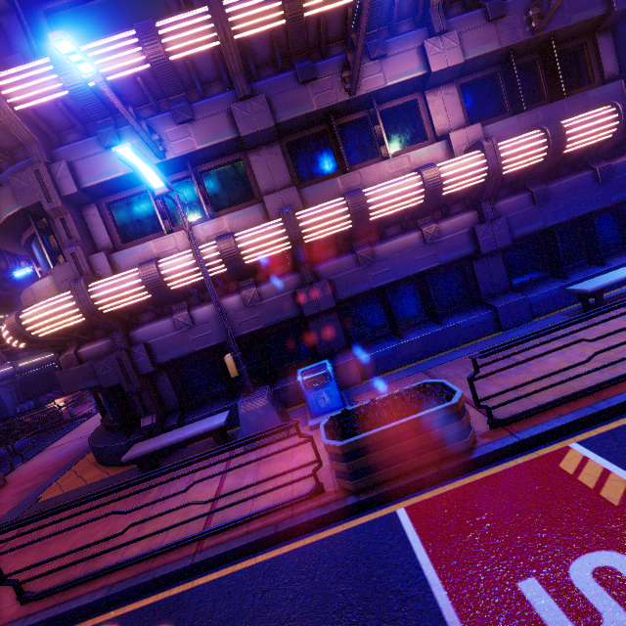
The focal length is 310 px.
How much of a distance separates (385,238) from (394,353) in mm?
3144

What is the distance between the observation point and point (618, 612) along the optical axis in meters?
2.58

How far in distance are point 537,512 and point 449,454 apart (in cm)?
115

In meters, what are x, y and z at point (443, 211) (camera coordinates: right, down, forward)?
(3.48, -2.70, 8.34)

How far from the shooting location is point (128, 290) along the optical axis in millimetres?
7152

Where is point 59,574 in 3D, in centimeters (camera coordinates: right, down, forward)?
(-415, 428, 512)

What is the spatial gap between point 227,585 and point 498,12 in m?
12.9

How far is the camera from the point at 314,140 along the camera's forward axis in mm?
8570

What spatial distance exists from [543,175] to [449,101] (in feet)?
10.7

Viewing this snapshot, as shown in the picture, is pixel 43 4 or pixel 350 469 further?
pixel 43 4

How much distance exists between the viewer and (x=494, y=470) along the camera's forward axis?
4406mm

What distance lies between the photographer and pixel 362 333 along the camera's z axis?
9211mm

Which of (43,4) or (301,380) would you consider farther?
(43,4)

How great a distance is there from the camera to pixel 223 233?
7973mm

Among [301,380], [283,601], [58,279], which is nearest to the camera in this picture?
[283,601]

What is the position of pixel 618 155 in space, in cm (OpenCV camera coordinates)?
(828, -428, 848)

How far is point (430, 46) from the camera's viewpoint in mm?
7719

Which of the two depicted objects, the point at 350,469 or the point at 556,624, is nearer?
the point at 556,624

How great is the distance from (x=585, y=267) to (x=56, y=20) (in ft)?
51.5

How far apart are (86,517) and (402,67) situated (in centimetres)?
1265

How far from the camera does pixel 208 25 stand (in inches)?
264

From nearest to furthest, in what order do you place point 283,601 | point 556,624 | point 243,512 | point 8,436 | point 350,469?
point 556,624 → point 283,601 → point 350,469 → point 243,512 → point 8,436

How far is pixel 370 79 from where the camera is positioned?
308 inches
